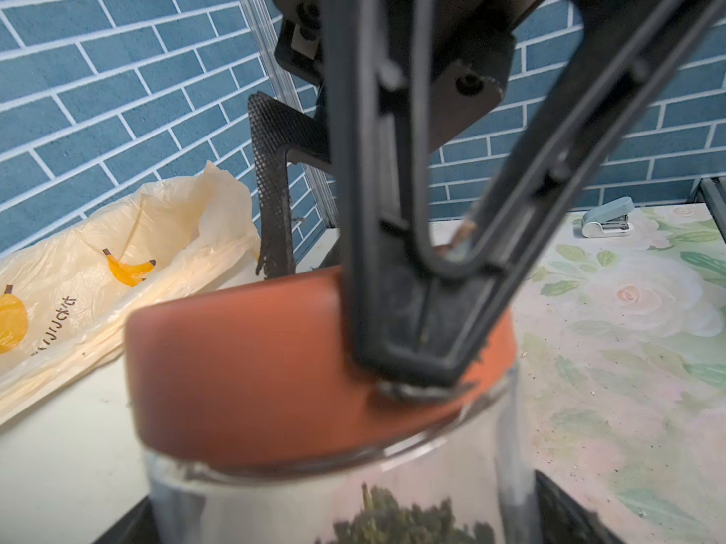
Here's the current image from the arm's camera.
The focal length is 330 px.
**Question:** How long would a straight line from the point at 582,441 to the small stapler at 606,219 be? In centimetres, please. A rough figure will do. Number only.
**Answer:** 35

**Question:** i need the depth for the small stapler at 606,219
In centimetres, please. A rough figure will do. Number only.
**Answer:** 53

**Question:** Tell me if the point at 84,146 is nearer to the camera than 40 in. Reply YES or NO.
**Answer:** YES

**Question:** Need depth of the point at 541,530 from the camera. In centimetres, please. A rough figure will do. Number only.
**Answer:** 8

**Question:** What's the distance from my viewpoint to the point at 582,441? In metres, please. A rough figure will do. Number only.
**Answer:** 0.33

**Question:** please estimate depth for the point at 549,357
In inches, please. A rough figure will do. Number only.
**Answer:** 16

